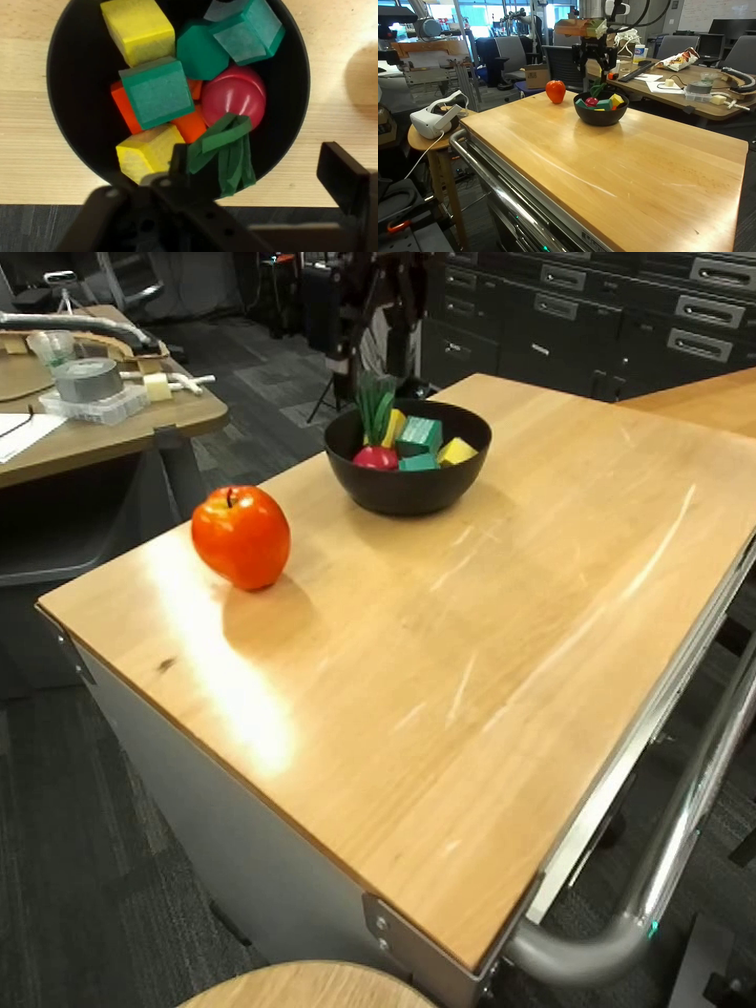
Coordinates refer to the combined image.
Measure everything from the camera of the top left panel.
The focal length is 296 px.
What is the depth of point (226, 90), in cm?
21.6
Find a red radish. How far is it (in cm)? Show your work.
Location: (234, 97)
Edge pixels: (201, 94), (265, 97)
Size in the image = sqrt((265 - 201)^2 + (97 - 94)^2) = 64 px
Actual size ≈ 4.9 cm
Distance from the camera = focal length * actual size / size in the image = 296 * 4.9 / 64 = 22.7 cm
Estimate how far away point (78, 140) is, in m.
0.21
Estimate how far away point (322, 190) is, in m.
0.33
